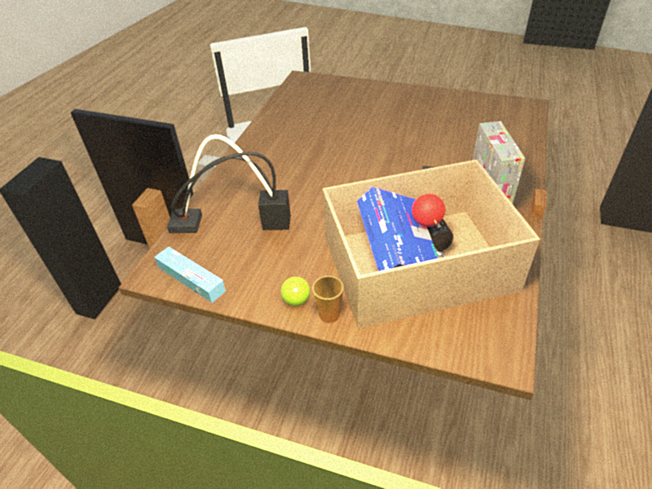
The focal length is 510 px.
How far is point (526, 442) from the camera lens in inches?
68.87

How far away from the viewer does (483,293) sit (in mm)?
1172

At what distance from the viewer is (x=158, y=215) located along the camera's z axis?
222.3 cm

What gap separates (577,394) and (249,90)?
1817mm

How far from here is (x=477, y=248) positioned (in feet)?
4.283

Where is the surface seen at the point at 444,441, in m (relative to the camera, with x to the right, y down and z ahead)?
(0.407, 0.676, 1.763)

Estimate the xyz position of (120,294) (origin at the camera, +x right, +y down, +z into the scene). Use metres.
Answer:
(-0.921, 0.224, 2.298)

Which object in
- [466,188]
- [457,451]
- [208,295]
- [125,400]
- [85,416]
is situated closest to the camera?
[125,400]

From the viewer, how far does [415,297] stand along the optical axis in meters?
1.117

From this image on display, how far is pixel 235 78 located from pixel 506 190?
1406 mm

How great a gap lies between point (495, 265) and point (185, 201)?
2.597 feet

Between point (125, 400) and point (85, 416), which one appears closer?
point (125, 400)

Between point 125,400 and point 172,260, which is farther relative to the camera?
point 172,260

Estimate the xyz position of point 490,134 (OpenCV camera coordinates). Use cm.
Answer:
(41.9, -28.2, 131.1)

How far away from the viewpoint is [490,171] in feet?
4.299

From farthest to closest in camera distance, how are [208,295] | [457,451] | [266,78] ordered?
1. [266,78]
2. [457,451]
3. [208,295]

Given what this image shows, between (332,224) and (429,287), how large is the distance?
0.887ft

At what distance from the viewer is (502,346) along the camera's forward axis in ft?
3.603

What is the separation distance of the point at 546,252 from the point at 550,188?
0.489 meters

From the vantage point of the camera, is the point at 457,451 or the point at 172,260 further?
the point at 457,451

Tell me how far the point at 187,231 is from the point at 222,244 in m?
0.110

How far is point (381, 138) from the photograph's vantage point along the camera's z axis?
1680mm

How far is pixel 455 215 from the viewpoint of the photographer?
4.581ft
